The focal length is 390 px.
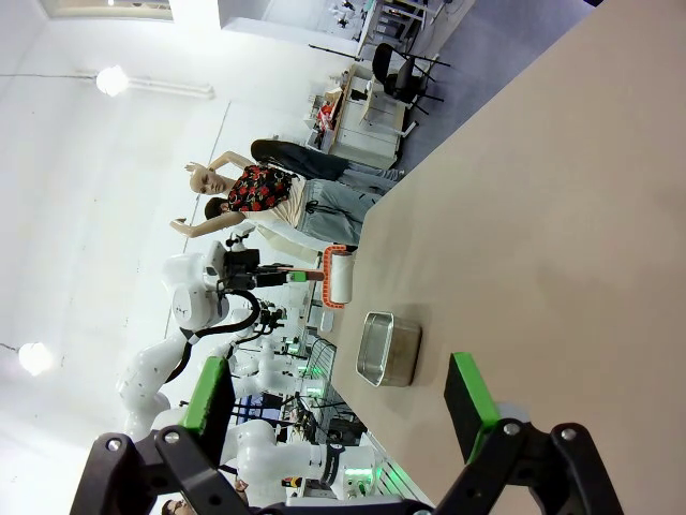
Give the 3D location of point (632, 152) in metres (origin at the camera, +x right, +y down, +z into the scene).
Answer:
(0.250, -0.096, 0.261)

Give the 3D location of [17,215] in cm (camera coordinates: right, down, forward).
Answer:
(-387.3, -57.6, 338.5)

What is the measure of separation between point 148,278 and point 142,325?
1.771 feet

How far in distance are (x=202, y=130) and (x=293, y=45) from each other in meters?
1.549

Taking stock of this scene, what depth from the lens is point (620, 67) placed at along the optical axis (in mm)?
276

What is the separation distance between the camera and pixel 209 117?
13.890 feet

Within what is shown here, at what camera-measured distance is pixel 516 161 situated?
0.458 meters

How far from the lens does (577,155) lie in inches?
13.37

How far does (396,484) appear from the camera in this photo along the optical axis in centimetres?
87.2

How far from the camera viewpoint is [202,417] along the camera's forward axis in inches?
4.09

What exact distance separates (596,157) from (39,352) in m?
5.057

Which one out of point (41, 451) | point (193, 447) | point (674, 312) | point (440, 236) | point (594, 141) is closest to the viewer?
point (193, 447)

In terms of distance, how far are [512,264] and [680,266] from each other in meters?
0.227

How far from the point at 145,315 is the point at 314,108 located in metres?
3.083

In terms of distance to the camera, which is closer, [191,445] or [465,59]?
[191,445]

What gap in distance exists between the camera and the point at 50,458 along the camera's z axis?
10.822 ft

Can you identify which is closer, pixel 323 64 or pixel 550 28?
pixel 550 28

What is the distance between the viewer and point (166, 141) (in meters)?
4.064

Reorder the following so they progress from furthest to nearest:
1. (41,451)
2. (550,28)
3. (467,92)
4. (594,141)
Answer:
(41,451), (467,92), (550,28), (594,141)

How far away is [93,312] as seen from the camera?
12.232 feet

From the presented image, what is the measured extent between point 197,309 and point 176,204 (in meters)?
3.720

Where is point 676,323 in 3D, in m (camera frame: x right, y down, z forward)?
(0.230, 0.041, 0.195)
